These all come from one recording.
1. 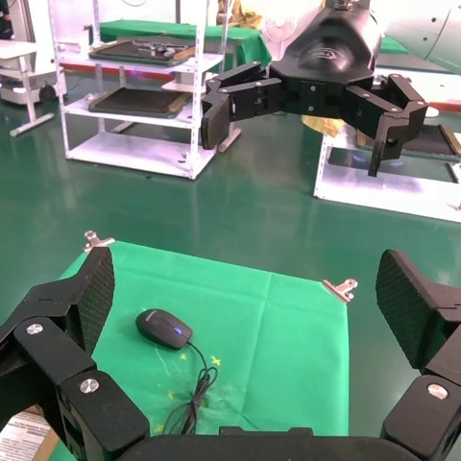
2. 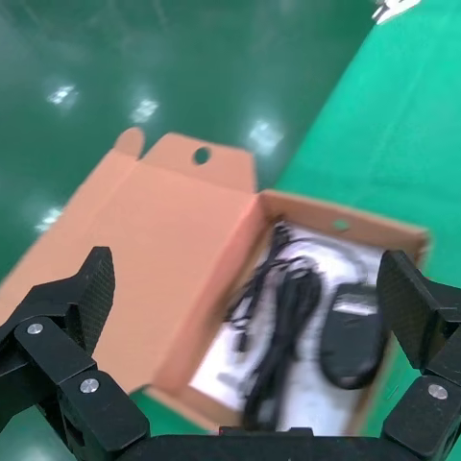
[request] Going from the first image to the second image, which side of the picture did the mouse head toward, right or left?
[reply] right
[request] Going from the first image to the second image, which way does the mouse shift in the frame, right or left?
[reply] right
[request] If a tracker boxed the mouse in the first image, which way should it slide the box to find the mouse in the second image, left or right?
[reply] right
